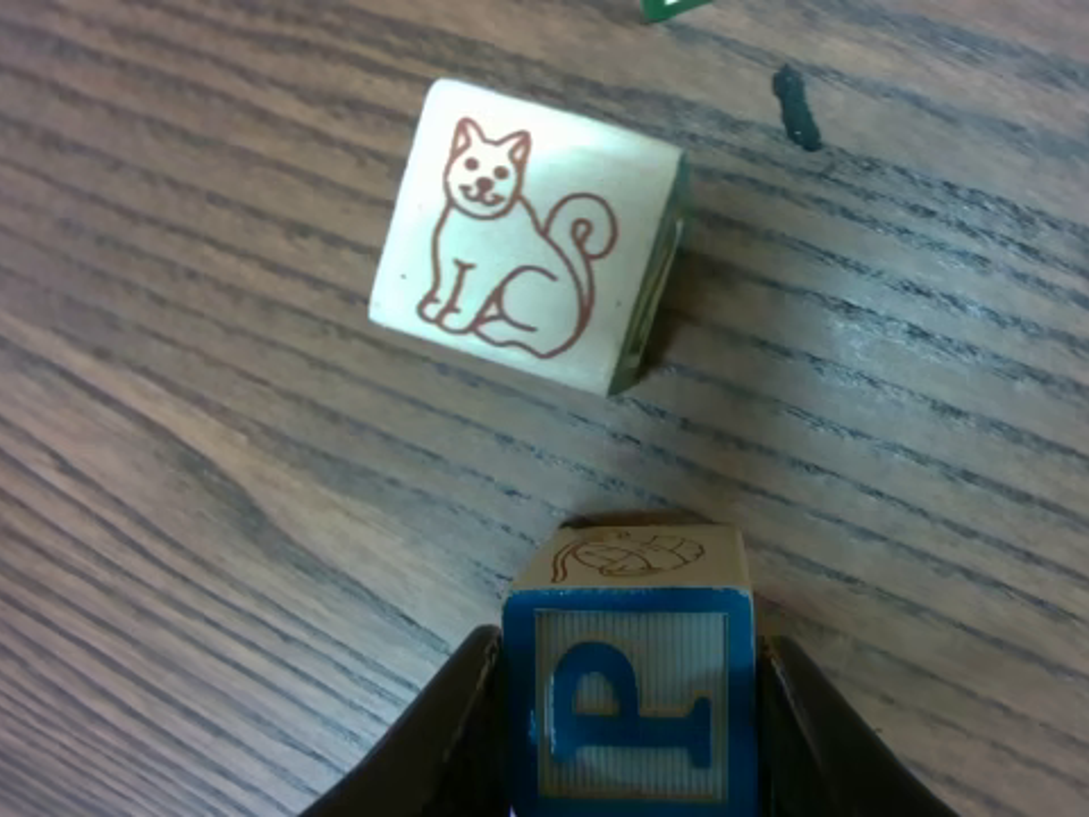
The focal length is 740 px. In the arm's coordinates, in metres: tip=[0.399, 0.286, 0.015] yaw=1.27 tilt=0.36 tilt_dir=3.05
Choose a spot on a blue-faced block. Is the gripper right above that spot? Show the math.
Blue-faced block: pixel (627, 611)
Going straight down, the gripper lands at: (631, 675)
Gap right in the picture ≈ 0.000 m
Gap up in the picture ≈ 0.013 m
Picture right, in the arm's axes = (cos(yaw), sin(yaw)) = (cos(1.27), sin(1.27)) = (0.296, 0.955)
Picture up, in the arm's axes = (-sin(yaw), cos(yaw)) = (-0.955, 0.296)
Move = gap right * picture right + gap up * picture up = 0.000 * (0.296, 0.955) + 0.013 * (-0.955, 0.296) = (-0.012, 0.004) m
Goal = tip + move = (0.399, 0.286) + (-0.012, 0.004) = (0.387, 0.290) m
Length of the move = sqrt((-0.012)^2 + 0.004^2) = 0.013 m
Lined up (within 0.02 m)? 0.013 < 0.02, so yes
